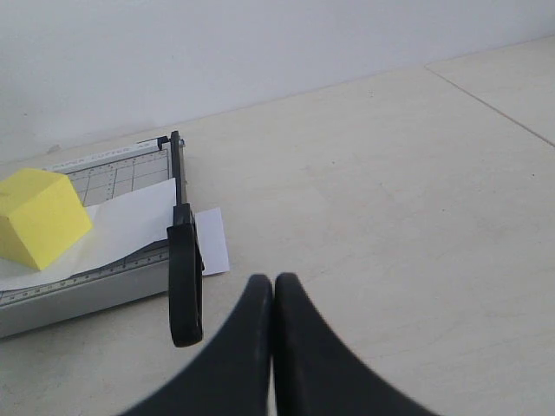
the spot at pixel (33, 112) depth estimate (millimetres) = 626
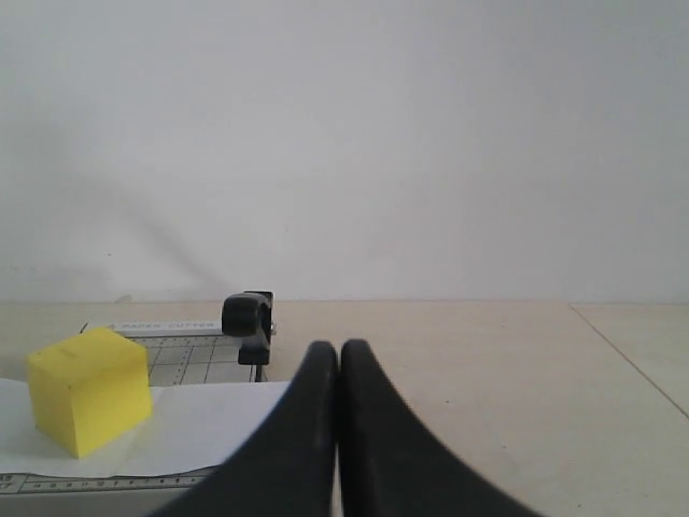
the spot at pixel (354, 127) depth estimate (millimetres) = 628
